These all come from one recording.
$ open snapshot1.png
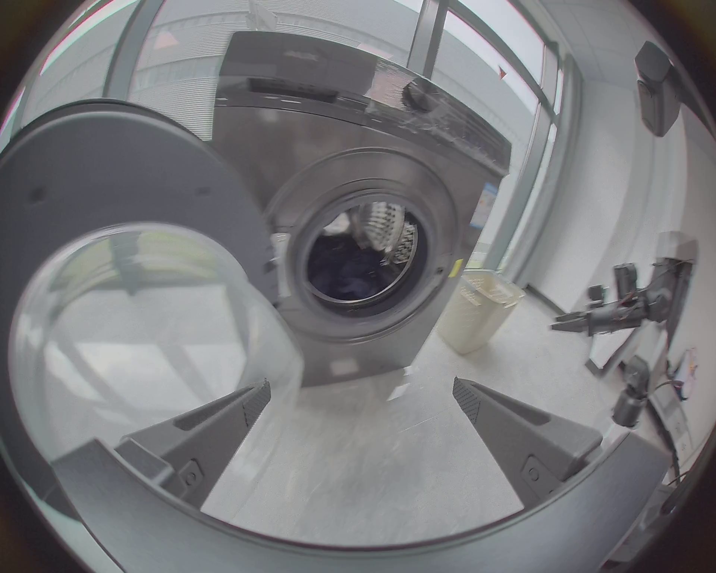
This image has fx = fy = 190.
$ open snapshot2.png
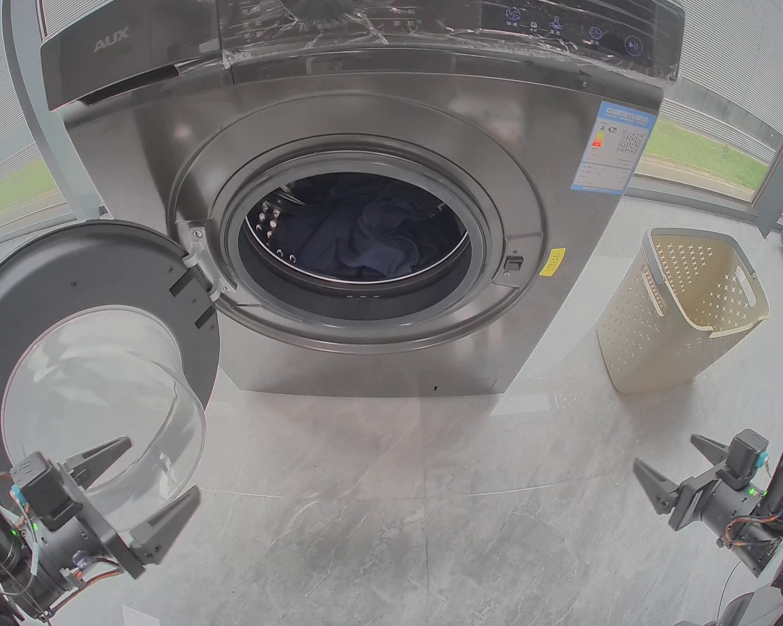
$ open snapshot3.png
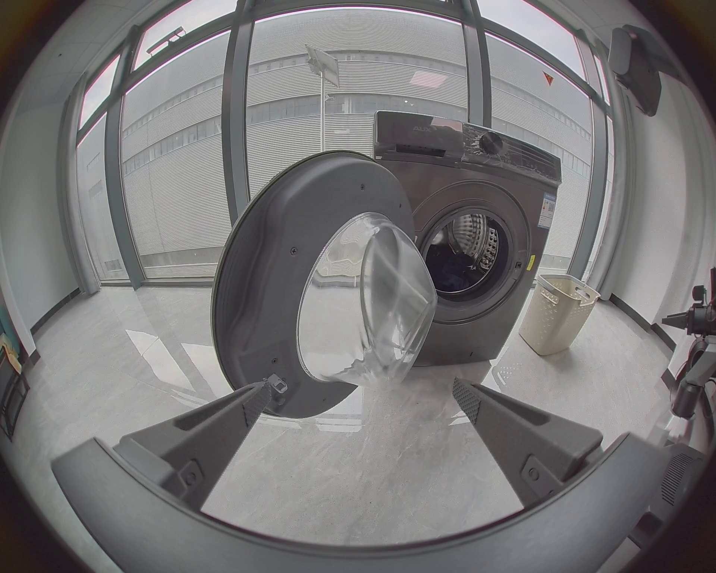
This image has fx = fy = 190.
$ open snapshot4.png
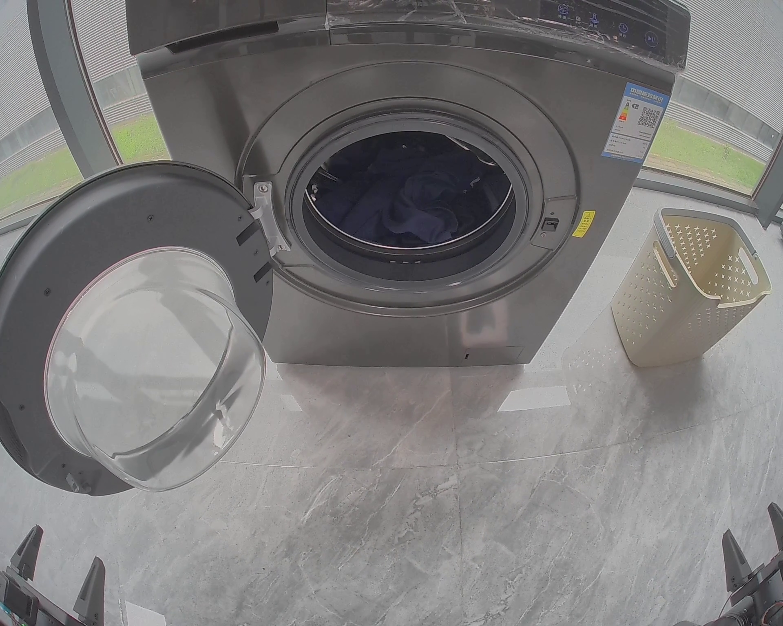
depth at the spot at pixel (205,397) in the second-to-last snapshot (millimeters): 567
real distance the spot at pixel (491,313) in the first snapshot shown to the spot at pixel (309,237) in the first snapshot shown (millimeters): 790
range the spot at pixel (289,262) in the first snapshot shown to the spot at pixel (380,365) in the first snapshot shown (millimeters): 505
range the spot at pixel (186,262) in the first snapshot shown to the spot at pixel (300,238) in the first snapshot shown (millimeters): 203
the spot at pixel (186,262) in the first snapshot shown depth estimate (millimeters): 129
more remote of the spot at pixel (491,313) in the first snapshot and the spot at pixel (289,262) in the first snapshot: spot at pixel (491,313) in the first snapshot
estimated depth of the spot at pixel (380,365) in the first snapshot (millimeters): 663
